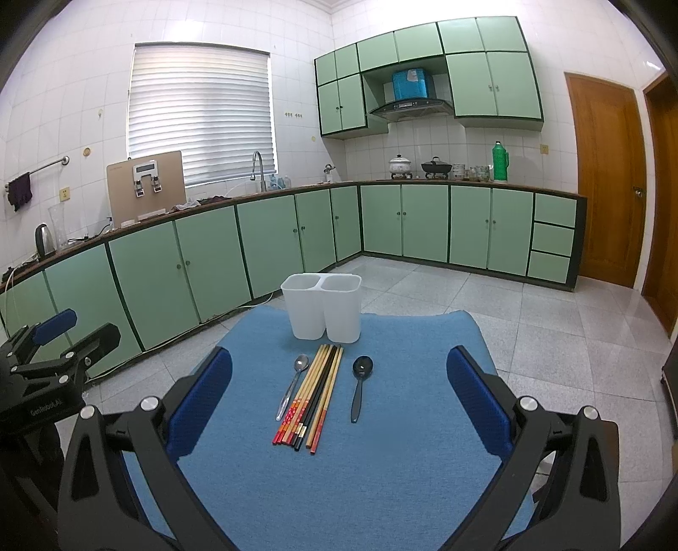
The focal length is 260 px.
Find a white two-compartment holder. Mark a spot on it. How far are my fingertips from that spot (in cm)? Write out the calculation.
Where the fingertips would meet: at (342, 349), depth ≈ 12.9 cm
White two-compartment holder: at (323, 307), depth ≈ 49.0 cm
Ahead = object depth − fingertip depth = 49.0 − 12.9 = 36.1 cm
Right of the fingertips ≈ -3.4 cm
Down from the fingertips ≈ 2.0 cm
Distance = √(ahead² + right² + down²) = √(36.1² + (-3.4)² + 2.0²) = 36.3 cm
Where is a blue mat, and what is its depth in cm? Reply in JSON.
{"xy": [403, 466], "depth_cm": 25.1}
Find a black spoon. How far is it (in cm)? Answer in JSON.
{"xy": [359, 385], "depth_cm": 39.7}
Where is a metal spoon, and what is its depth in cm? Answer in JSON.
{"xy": [292, 383], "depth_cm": 41.1}
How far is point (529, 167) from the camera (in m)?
1.80
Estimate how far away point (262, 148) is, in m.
2.17
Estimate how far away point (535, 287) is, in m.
1.67
